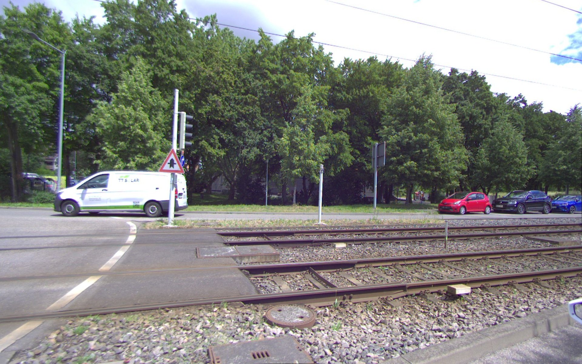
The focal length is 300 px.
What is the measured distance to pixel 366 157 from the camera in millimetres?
28702

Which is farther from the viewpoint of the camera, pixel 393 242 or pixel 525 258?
pixel 393 242

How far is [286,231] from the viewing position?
30.4ft

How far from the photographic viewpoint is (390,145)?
21309 millimetres

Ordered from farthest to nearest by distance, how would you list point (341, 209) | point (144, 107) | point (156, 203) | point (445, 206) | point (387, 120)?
point (387, 120) → point (445, 206) → point (144, 107) → point (341, 209) → point (156, 203)

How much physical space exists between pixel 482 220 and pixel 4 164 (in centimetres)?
3516

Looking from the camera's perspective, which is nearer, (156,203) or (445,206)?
(156,203)

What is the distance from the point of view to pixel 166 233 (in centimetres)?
758

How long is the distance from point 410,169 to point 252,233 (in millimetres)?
15720

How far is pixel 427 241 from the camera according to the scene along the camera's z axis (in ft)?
28.3

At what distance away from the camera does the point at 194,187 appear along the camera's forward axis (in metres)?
13.5

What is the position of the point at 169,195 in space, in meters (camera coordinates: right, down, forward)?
(-5.11, 0.44, 12.35)

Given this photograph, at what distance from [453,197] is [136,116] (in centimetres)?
1998

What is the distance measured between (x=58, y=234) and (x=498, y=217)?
1714 cm

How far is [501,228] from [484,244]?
4.19 m

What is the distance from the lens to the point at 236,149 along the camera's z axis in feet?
74.8

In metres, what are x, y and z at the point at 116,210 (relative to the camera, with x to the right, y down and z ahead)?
(-7.91, 1.15, 13.35)

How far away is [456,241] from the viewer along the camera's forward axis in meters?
8.76

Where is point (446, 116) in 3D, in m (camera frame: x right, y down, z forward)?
(10.44, -4.42, 20.40)

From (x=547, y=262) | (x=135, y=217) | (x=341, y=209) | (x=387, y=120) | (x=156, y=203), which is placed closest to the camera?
(x=547, y=262)

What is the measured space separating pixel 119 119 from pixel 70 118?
9172mm

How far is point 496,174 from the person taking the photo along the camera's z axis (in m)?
26.4
